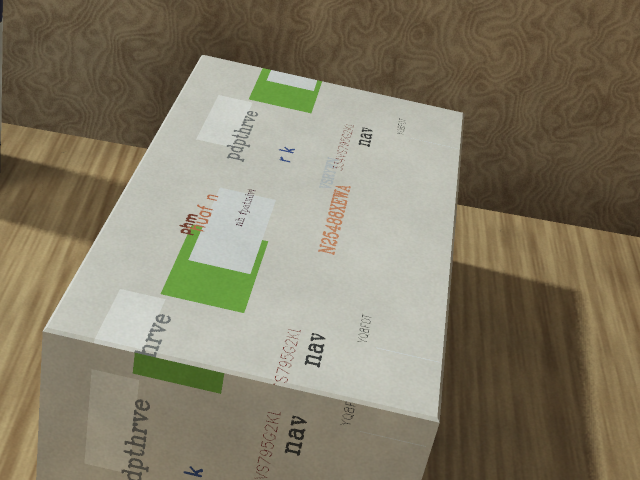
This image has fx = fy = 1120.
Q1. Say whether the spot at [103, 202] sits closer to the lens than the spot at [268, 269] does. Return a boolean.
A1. false

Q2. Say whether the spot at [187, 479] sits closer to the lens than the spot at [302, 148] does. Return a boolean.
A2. true

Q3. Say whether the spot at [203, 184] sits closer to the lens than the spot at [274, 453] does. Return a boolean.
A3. false

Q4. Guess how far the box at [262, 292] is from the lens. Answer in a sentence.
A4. The box at [262, 292] has a depth from the camera of 0.299 metres.

